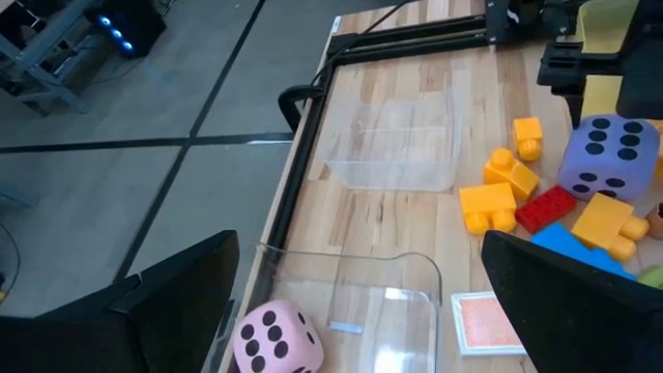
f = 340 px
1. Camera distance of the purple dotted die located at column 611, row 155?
It's about 36.3 cm away.
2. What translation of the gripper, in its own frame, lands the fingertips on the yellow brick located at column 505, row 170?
Measured from the fingertips in gripper coordinates, the yellow brick located at column 505, row 170 lies 21.4 cm to the right, 7.0 cm down and 32.5 cm forward.
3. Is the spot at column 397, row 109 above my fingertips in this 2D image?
Yes.
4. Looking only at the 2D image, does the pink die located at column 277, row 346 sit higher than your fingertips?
No.
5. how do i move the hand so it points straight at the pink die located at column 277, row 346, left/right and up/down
Translate 7.2 cm to the left and 22.7 cm down.
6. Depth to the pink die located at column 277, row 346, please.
About 36.1 cm.
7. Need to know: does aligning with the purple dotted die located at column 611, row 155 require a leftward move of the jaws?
No
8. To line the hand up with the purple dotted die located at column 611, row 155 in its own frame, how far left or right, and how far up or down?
To line the gripper up with the purple dotted die located at column 611, row 155 in its own frame, it should move 29.3 cm to the right and 3.4 cm down.
